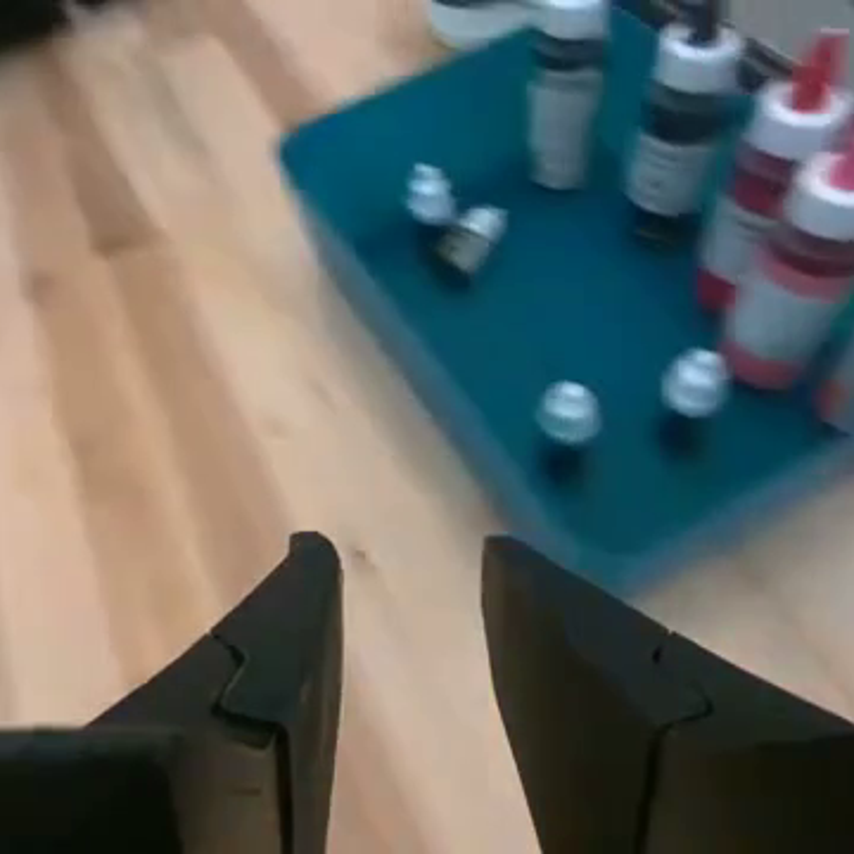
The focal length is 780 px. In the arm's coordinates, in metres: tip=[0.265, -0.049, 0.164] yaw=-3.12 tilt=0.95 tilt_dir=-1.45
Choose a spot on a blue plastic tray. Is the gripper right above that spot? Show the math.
Blue plastic tray: pixel (577, 309)
Spot straight below the gripper: (445, 784)
Offset right in the image ≈ 0.075 m
Offset up in the image ≈ 0.206 m
Image right, in the arm's axes = (cos(yaw), sin(yaw)) = (cos(-3.12), sin(-3.12)) = (-1.000, -0.022)
Image up, in the arm's axes = (-sin(yaw), cos(yaw)) = (0.022, -1.000)
Move = offset right · image right + offset up · image up = 0.075 · (-1.000, -0.022) + 0.206 · (0.022, -1.000) = (-0.070, -0.208) m
Goal = tip + move = (0.265, -0.049) + (-0.070, -0.208) = (0.195, -0.257) m
Distance to move = √((-0.070)² + (-0.208)²) = 0.219 m
Lined up (within 0.02 m)? 0.219 ≥ 0.02, so no
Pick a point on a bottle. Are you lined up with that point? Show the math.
Bottle: pixel (819, 250)
Spot straight below the gripper: (445, 784)
Offset right in the image ≈ 0.140 m
Offset up in the image ≈ 0.155 m
Image right, in the arm's axes = (cos(yaw), sin(yaw)) = (cos(-3.12), sin(-3.12)) = (-1.000, -0.022)
Image up, in the arm's axes = (-sin(yaw), cos(yaw)) = (0.022, -1.000)
Move = offset right · image right + offset up · image up = 0.140 · (-1.000, -0.022) + 0.155 · (0.022, -1.000) = (-0.137, -0.158) m
Goal = tip + move = (0.265, -0.049) + (-0.137, -0.158) = (0.128, -0.207) m
Distance to move = √((-0.137)² + (-0.158)²) = 0.209 m
Lined up (within 0.02 m)? 0.209 ≥ 0.02, so no
